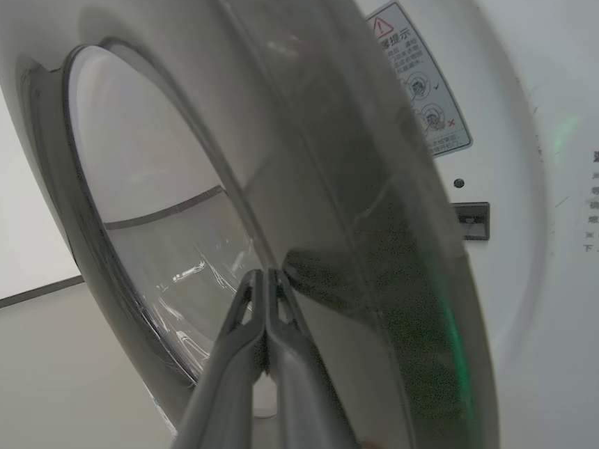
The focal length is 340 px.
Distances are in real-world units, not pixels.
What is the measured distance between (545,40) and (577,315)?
126mm

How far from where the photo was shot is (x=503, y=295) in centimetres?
20.3

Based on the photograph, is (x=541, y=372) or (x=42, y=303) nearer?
(x=541, y=372)

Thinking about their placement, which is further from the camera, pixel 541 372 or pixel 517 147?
pixel 541 372

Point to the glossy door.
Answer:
[337, 217]

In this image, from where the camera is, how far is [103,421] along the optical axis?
0.703 m

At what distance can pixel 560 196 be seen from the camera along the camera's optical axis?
16.2 cm

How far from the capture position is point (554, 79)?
14.6 cm

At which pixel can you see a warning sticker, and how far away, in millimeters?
(421,77), 179 millimeters

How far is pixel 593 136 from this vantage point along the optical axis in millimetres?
147

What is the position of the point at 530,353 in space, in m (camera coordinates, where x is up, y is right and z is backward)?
(-0.070, 0.124, -0.200)

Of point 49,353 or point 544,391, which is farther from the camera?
point 49,353

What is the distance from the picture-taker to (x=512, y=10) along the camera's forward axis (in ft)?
0.473

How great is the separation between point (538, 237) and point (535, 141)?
4.8 centimetres

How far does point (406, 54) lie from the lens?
17.8 centimetres

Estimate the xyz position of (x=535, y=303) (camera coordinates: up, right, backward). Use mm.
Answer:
(-41, 120, -191)

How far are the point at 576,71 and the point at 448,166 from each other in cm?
6.3

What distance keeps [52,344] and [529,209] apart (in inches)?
50.12

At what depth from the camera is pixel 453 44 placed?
16.5 centimetres
